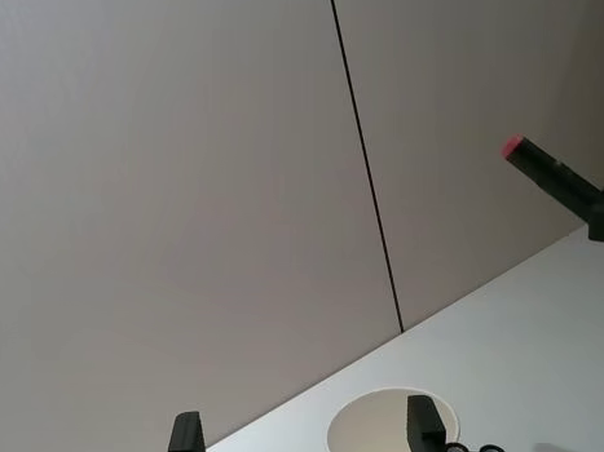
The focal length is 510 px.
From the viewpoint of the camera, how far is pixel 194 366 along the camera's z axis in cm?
51.2

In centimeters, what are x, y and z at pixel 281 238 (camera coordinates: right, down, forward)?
(-2.2, 1.3, 54.1)

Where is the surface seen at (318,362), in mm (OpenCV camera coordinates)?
(19, 160, 591)

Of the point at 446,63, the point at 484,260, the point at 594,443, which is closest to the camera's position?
the point at 594,443

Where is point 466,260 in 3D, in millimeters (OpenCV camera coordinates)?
(220, 47, 691)

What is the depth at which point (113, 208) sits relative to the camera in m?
0.45

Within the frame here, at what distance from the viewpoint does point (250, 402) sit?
0.55 meters

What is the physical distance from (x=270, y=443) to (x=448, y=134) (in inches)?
16.35

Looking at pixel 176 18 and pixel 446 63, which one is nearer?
pixel 176 18

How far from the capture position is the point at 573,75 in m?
0.74

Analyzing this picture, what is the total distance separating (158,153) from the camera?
0.46 meters

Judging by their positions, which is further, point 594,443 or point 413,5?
point 413,5

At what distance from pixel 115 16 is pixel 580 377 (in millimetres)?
546

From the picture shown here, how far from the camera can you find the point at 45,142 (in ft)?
1.35

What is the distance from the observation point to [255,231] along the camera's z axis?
52.4cm

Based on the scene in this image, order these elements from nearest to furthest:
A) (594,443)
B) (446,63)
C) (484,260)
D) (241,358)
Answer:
(594,443) → (241,358) → (446,63) → (484,260)

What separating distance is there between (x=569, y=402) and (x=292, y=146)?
363 mm

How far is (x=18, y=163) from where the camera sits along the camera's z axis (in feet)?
1.33

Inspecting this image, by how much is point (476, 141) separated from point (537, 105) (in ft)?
0.40

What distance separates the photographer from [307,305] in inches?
22.46

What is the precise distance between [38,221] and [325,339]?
0.33 meters

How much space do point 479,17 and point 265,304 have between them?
0.43 meters
